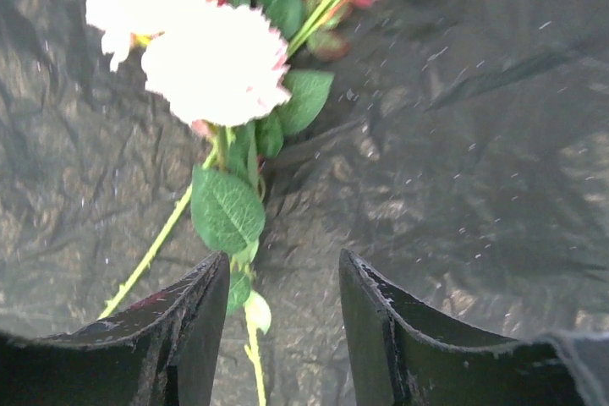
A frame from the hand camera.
1. Whether the black wrapping sheet at pixel (466, 169) is to the gripper's right. Write 1 for yes and 0 for no.
1
2. my fingertips and the thin green rose stem at pixel (182, 203), less than 20 centimetres apart? Write 1 for yes and 0 for no.
1
3. How far is the black wrapping sheet at pixel (466, 169) in front of your fingers, counting only the gripper's forward direction (centimetres)?
The black wrapping sheet at pixel (466, 169) is 11.1 centimetres ahead.
